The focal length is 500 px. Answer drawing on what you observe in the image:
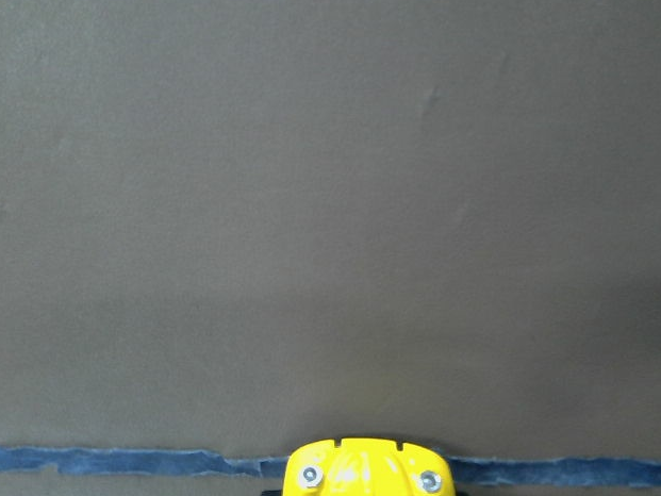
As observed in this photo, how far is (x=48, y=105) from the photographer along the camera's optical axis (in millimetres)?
138

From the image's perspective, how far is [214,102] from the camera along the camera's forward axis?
0.135 m

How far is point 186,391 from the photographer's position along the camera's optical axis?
152 millimetres

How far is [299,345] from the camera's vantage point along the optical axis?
146 mm

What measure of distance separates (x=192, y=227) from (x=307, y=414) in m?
0.066

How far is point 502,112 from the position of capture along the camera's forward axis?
13.1 centimetres

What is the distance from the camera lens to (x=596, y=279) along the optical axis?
13.7cm

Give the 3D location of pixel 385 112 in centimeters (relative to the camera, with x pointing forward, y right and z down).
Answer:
(13.3, 1.5, -3.6)

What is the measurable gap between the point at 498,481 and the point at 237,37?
14.9 centimetres

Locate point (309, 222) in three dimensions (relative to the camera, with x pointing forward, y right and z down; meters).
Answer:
(0.140, -0.006, -0.007)

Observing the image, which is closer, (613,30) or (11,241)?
(613,30)

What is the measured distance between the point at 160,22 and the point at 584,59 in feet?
0.365

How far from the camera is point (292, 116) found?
135 millimetres

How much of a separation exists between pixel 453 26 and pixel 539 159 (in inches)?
1.63

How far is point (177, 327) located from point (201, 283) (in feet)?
0.052

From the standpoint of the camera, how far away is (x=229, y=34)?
0.432 feet

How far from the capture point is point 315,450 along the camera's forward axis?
0.453 feet

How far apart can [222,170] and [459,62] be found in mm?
70

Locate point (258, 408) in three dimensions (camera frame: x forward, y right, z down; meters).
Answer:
(0.151, -0.022, 0.049)

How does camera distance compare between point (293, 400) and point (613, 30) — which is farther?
point (293, 400)
